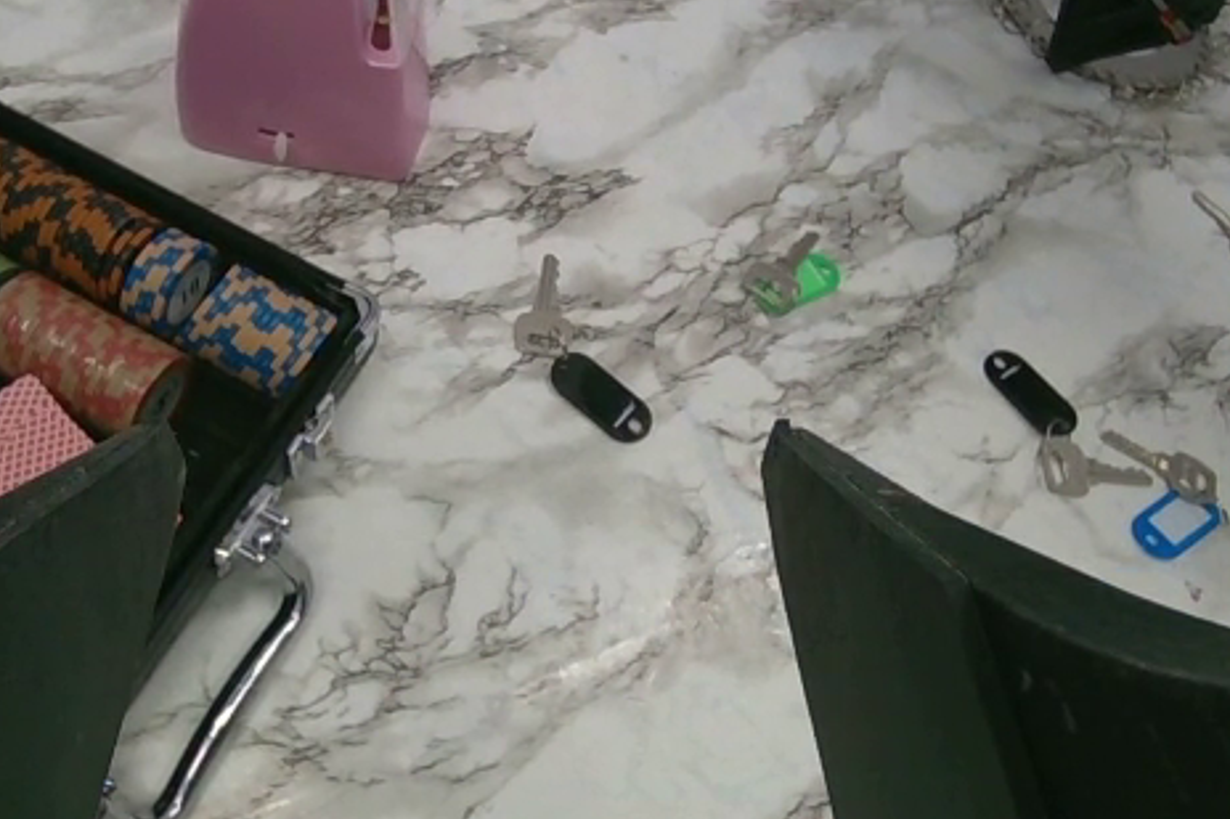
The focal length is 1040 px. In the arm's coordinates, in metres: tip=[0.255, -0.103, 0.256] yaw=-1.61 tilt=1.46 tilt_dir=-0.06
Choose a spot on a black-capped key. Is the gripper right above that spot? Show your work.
Black-capped key: pixel (587, 385)
Spot straight below the gripper: (385, 771)
Error right in the image: about 0.074 m
Error up in the image: about 0.152 m
Image right, in the arm's axes = (cos(yaw), sin(yaw)) = (cos(-1.61), sin(-1.61)) = (-0.039, -0.999)
Image up, in the arm's axes = (-sin(yaw), cos(yaw)) = (0.999, -0.039)
Move = error right * image right + error up * image up = 0.074 * (-0.039, -0.999) + 0.152 * (0.999, -0.039) = (0.149, -0.080) m
Target = tip + move = (0.255, -0.103) + (0.149, -0.080) = (0.404, -0.183) m
Distance to move = sqrt(0.149^2 + (-0.080)^2) = 0.169 m
Lined up (within 0.02 m)? 0.169 >= 0.02, so no
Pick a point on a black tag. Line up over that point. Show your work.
Black tag: pixel (1011, 372)
Spot straight below the gripper: (385, 771)
Error right in the image: about 0.275 m
Error up in the image: about 0.176 m
Image right, in the arm's axes = (cos(yaw), sin(yaw)) = (cos(-1.61), sin(-1.61)) = (-0.039, -0.999)
Image up, in the arm's axes = (-sin(yaw), cos(yaw)) = (0.999, -0.039)
Move = error right * image right + error up * image up = 0.275 * (-0.039, -0.999) + 0.176 * (0.999, -0.039) = (0.165, -0.282) m
Target = tip + move = (0.255, -0.103) + (0.165, -0.282) = (0.420, -0.385) m
Distance to move = sqrt(0.165^2 + (-0.282)^2) = 0.327 m
Already lined up (within 0.02 m)? 0.327 >= 0.02, so no
